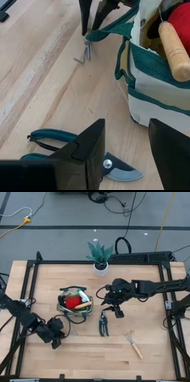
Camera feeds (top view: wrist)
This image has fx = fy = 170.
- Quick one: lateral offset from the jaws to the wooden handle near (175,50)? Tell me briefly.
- Best guess: 45 mm right.
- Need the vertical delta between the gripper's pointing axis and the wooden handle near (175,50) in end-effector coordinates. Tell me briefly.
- About 42 mm up.
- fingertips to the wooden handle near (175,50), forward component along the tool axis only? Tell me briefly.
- Close to 52 mm.
